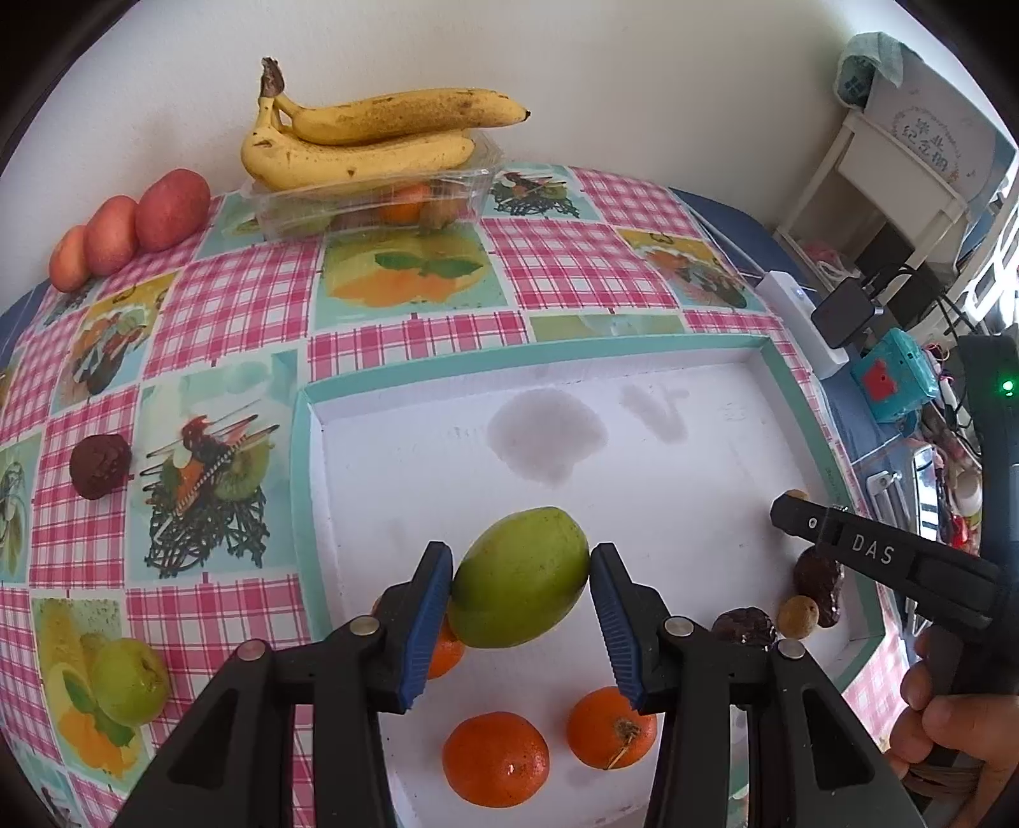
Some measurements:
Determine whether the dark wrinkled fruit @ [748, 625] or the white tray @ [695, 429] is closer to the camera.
the dark wrinkled fruit
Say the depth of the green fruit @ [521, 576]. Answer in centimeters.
about 10.6 centimeters
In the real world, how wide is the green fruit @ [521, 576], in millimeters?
about 36 millimeters
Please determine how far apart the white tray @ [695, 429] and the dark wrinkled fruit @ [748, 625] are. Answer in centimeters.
about 11.8 centimeters
